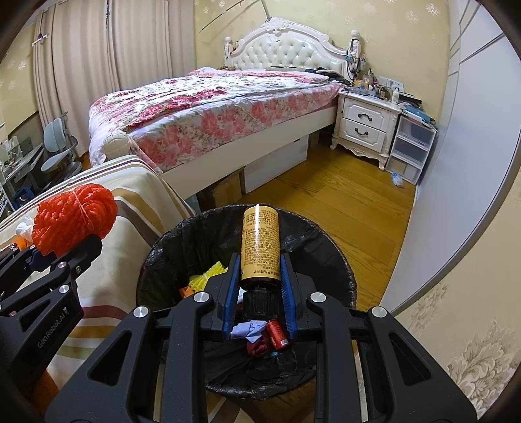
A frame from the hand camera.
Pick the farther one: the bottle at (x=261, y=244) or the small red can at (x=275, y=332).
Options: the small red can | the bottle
the small red can

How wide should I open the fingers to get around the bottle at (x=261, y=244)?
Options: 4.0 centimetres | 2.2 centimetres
2.2 centimetres

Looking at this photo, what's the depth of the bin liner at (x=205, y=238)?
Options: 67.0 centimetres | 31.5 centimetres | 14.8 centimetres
31.5 centimetres

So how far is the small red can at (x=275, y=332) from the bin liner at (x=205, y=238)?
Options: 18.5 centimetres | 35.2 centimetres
18.5 centimetres

